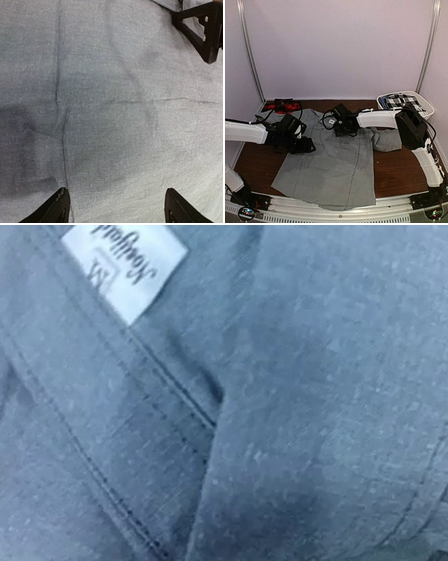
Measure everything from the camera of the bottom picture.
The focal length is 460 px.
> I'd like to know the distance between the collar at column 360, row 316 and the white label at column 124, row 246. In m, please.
0.056 m.
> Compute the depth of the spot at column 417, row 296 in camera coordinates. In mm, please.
78 mm.
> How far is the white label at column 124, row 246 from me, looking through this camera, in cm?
10.1 cm.
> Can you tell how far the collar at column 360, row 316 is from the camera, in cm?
8.1 cm.
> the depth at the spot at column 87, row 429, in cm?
10.3 cm.
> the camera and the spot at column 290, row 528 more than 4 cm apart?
Yes.
